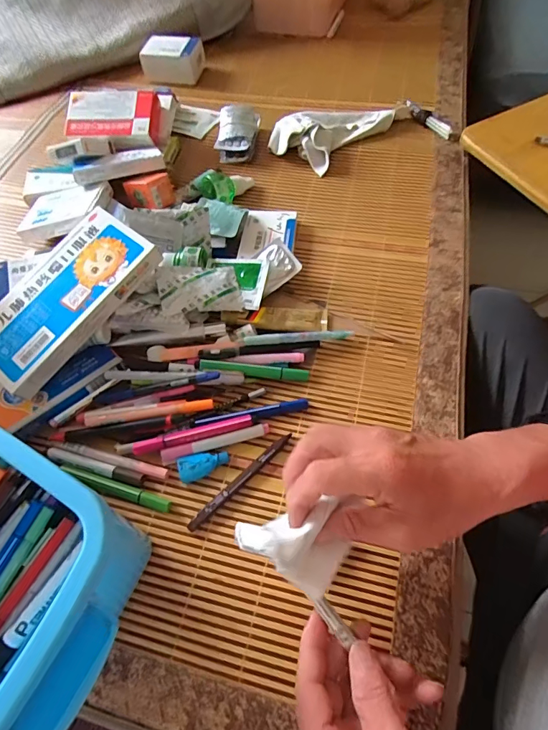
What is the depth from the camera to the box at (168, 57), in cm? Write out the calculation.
Edges: (139, 60), (205, 60)
True span parallel to the image plane ≈ 13.1 cm
Span in pixels = 205 - 139 = 66 px
Focal length ≈ 430 px
Depth = focal length * true span / span in pixels = 430 * 13.1 / 66 = 85.3 cm
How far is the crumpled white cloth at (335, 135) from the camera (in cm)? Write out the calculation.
Edges: (272, 129), (390, 126)
True span parallel to the image plane ≈ 19.5 cm
Span in pixels = sqrt((390 - 272)^2 + (129 - 126)^2) = 118 px
Depth = focal length * true span / span in pixels = 430 * 19.5 / 118 = 71.1 cm
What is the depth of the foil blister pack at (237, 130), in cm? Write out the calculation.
Edges: (236, 104), (236, 164)
True span parallel to the image plane ≈ 9.8 cm
Span in pixels = 164 - 104 = 60 px
Depth = focal length * true span / span in pixels = 430 * 9.8 / 60 = 70.2 cm
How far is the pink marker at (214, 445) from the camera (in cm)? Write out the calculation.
Edges: (160, 458), (269, 429)
True span parallel to the image plane ≈ 11.6 cm
Span in pixels = sqrt((269 - 160)^2 + (458 - 429)^2) = 113 px
Depth = focal length * true span / span in pixels = 430 * 11.6 / 113 = 44.1 cm
